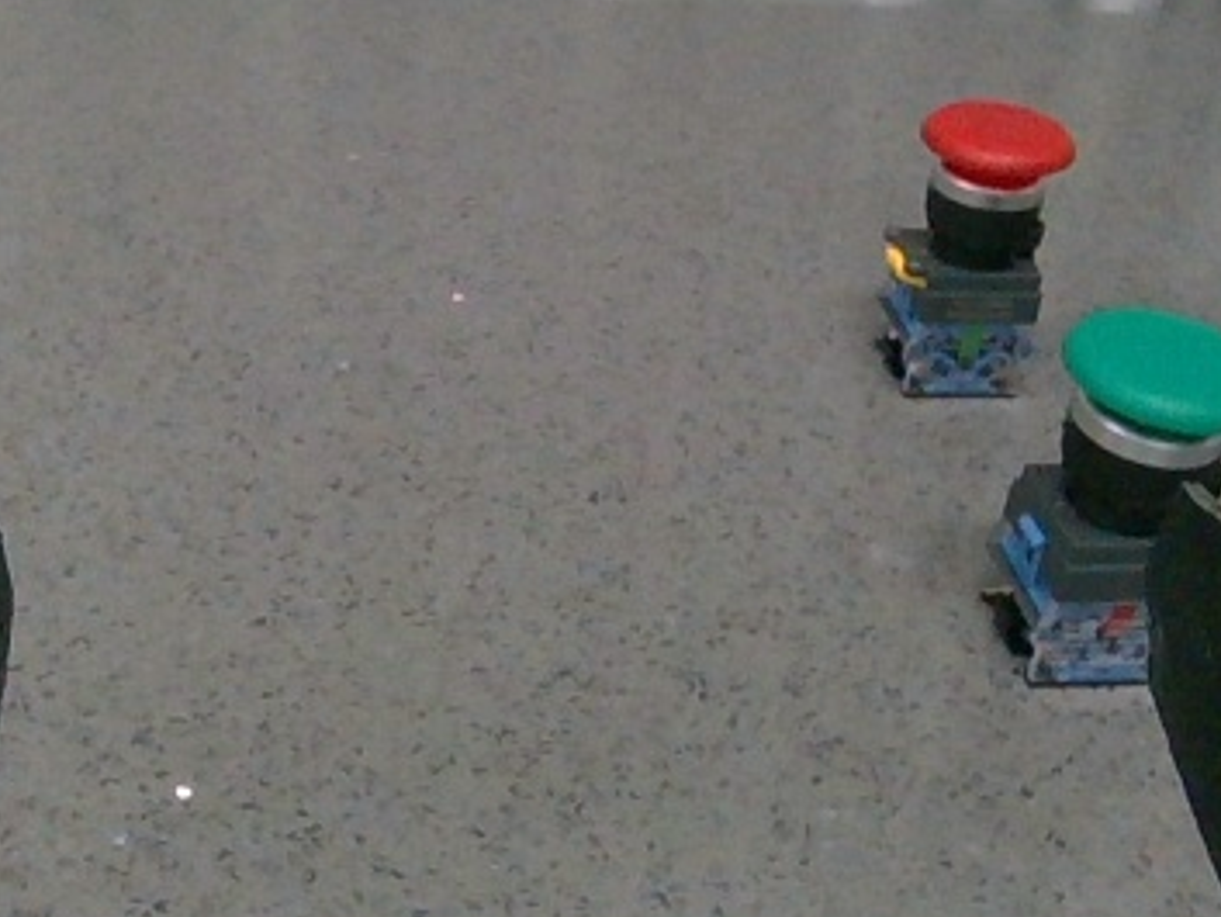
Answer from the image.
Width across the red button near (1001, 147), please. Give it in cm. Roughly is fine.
4 cm
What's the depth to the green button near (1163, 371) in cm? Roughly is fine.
27 cm
